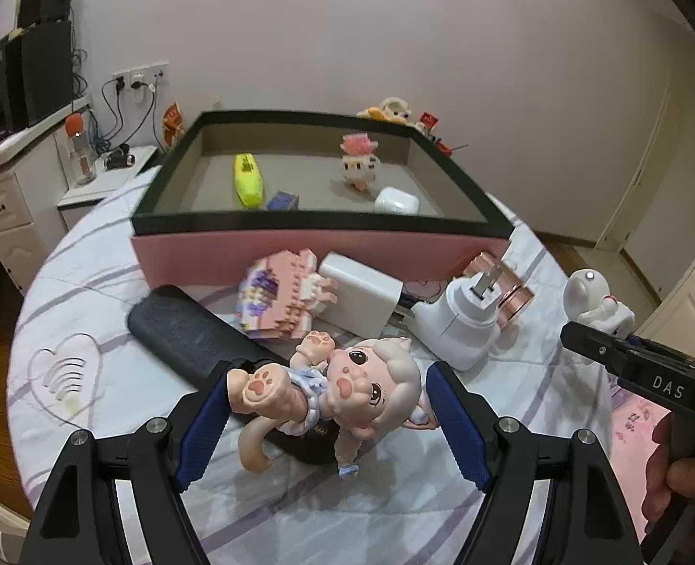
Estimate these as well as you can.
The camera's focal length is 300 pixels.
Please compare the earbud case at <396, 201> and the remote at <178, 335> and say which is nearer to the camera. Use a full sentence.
Between the earbud case at <396, 201> and the remote at <178, 335>, the one closer to the camera is the remote.
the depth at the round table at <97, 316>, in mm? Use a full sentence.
From where the picture was taken, the round table at <97, 316> is about 143 mm away.
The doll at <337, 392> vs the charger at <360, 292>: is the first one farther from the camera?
No
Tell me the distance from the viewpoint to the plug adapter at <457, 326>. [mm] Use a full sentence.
The camera is separated from the plug adapter at <457, 326> by 163 mm.
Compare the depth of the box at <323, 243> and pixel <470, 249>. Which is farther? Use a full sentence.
Given the box at <323, 243> and pixel <470, 249>, the farther one from the lens is pixel <470, 249>.
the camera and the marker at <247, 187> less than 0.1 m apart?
No
